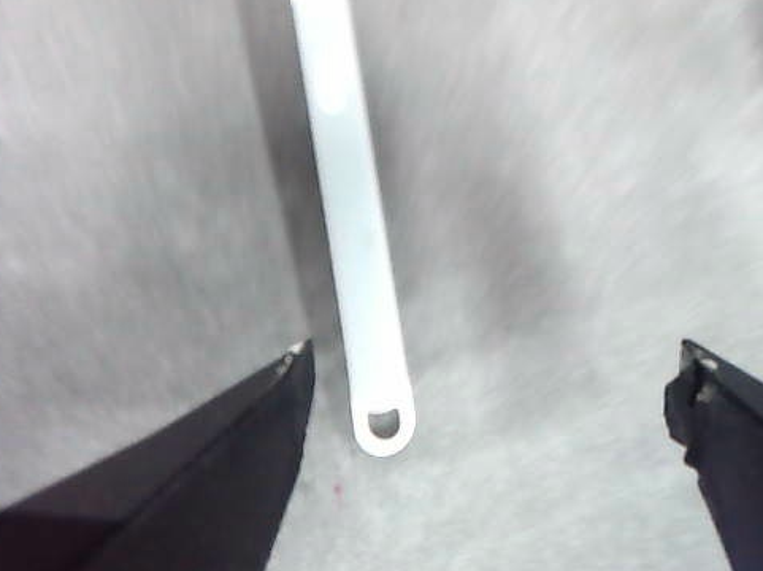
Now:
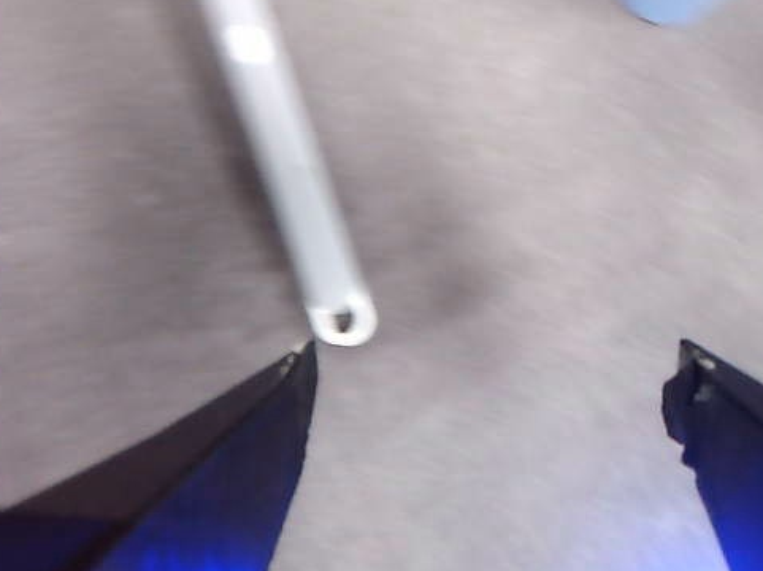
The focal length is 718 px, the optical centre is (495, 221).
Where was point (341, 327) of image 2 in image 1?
[381, 431]
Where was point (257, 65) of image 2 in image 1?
[341, 108]
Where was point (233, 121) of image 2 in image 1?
[303, 164]
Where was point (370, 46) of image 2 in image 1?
[465, 100]
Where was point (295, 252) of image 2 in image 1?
[347, 328]
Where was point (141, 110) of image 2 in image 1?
[205, 137]
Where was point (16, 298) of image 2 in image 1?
[26, 337]
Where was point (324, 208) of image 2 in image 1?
[387, 281]
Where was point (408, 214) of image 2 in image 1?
[479, 299]
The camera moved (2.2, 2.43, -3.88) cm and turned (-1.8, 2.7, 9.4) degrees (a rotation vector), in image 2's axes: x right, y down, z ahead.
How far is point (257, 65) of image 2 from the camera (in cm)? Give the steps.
Same point in image 1: (341, 108)
Lens distortion: small
Corrected for the turn = (341, 108) rotated by (1.8, -2.7, -9.4) degrees = (286, 113)
Shift in y = 113 - 65 = 48 px
Pixels from centre = 113 - 221 = -108 px
Depth = (focal length * move down - pixels from centre * move ahead) / shift = (718 * 2.43 - (-108) * (-3.88)) / 48 = (1744.74 - 419.04) / 48 = 1325.7 / 48 = 27.6 cm
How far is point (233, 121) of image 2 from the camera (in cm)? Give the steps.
Same point in image 1: (303, 164)
Lens distortion: small
Corrected for the turn = (303, 164) rotated by (1.8, -2.7, -9.4) degrees = (257, 176)
Shift in y = 176 - 121 = 55 px
Pixels from centre = 176 - 221 = -45 px
Depth = (focal length * move down - pixels from centre * move ahead) / shift = (718 * 2.43 - (-45) * (-3.88)) / 55 = (1744.74 - 174.6) / 55 = 1570.14 / 55 = 28.5 cm
